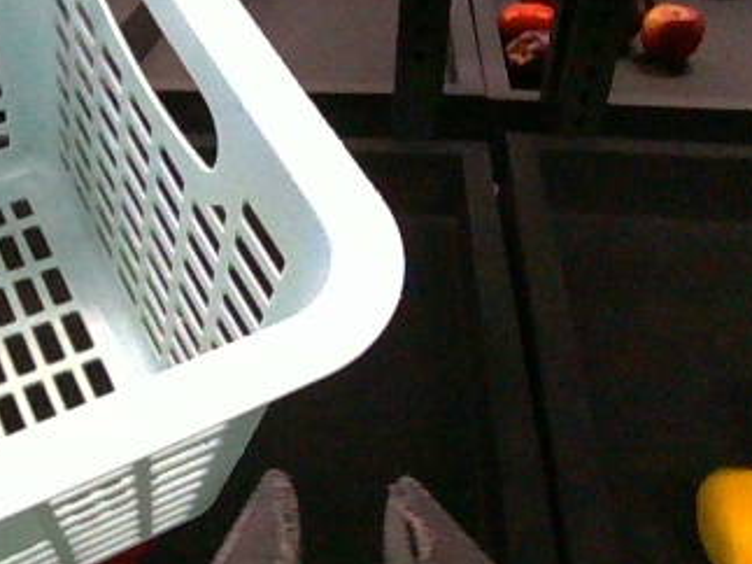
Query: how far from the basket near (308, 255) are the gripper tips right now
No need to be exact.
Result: Approximately 14 cm.
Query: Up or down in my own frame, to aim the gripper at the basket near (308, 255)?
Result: Down.
